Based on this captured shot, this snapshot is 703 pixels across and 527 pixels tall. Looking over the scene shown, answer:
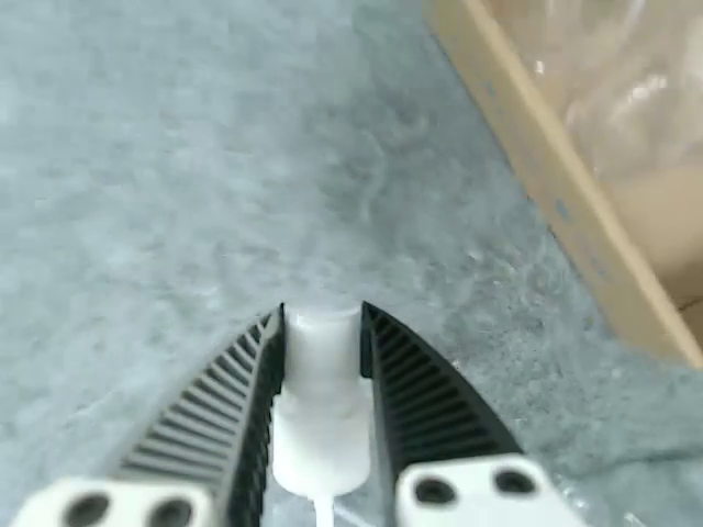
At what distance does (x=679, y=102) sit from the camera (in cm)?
19.4

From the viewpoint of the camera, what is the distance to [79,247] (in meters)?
0.22

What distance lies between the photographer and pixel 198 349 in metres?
0.22

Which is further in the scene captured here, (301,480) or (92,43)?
(92,43)

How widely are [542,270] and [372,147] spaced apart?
85 mm

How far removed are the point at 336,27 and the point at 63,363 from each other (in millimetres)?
190

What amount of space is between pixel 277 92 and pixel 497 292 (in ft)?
0.40

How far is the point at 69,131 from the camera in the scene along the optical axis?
0.729 feet

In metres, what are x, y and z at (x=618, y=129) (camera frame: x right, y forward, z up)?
(0.109, 0.202, 0.057)

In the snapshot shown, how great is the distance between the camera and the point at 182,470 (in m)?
0.08

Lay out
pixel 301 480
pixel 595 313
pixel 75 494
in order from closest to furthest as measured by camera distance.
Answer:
pixel 75 494
pixel 301 480
pixel 595 313

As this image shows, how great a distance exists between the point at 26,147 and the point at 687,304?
28.9 cm

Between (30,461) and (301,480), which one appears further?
(30,461)

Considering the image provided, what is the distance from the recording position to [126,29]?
8.57 inches

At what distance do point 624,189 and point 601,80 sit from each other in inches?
1.81

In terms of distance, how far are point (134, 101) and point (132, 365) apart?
0.12 meters

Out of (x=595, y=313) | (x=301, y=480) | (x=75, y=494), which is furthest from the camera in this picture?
(x=595, y=313)

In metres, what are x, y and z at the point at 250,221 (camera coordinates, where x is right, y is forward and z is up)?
(-0.043, 0.212, 0.020)

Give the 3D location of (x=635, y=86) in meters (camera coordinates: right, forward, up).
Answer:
(0.116, 0.202, 0.074)

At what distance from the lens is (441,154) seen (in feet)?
0.66

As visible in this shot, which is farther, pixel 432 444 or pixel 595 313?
pixel 595 313

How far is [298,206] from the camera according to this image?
0.21m

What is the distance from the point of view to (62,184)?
0.732 ft
